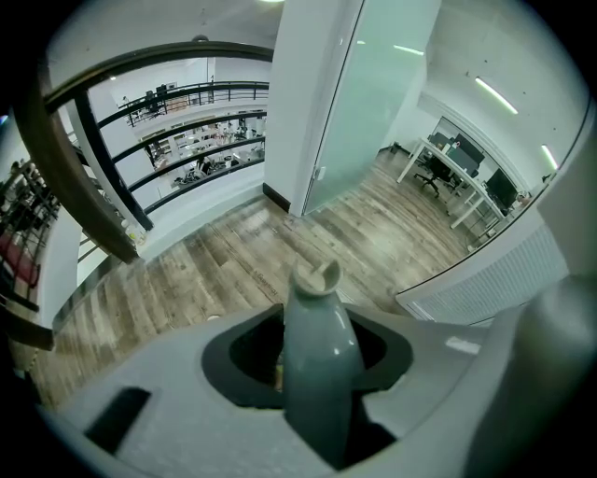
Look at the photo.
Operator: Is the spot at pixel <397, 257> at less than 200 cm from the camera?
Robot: Yes
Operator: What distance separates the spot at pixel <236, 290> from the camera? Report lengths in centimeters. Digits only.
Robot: 70
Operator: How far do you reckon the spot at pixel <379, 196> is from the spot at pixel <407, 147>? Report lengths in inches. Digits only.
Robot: 162
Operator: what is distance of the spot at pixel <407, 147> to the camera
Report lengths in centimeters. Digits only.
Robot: 364
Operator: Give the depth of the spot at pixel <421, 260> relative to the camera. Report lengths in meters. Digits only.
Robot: 1.11
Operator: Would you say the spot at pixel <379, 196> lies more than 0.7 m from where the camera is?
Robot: Yes
